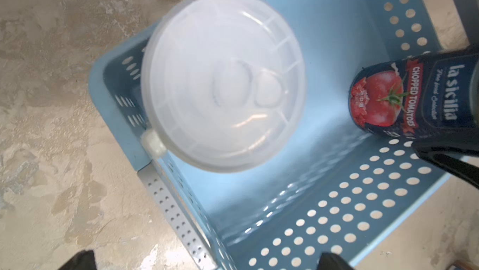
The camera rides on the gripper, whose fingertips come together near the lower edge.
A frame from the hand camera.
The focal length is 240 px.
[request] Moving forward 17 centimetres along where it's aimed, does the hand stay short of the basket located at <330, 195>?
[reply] no
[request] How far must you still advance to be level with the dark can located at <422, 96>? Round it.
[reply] It's 13 centimetres.
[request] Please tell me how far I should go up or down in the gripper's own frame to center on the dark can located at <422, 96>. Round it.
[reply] Go 2 centimetres up.
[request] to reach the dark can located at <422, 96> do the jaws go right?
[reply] yes
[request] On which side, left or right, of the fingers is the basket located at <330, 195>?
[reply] Confirmed: right.
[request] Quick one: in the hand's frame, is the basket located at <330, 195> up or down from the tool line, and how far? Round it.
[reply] Shift 8 centimetres down.
